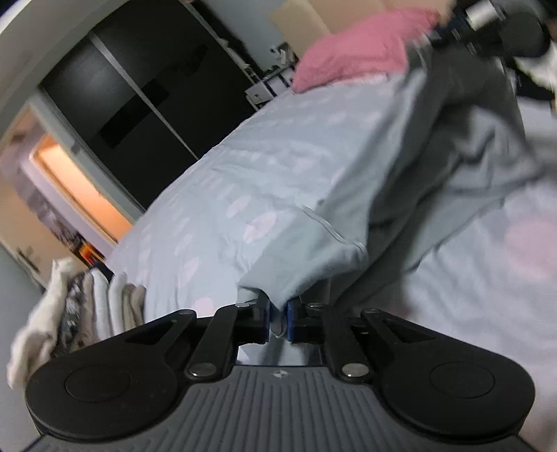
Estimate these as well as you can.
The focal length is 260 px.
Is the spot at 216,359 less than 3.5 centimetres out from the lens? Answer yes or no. no
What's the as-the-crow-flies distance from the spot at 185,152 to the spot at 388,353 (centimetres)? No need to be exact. 234 centimetres
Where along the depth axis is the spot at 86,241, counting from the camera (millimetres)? 2863 millimetres
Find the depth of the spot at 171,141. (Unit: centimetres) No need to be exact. 201 centimetres
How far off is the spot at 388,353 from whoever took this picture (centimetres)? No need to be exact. 7 centimetres
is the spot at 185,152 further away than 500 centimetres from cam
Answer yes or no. no
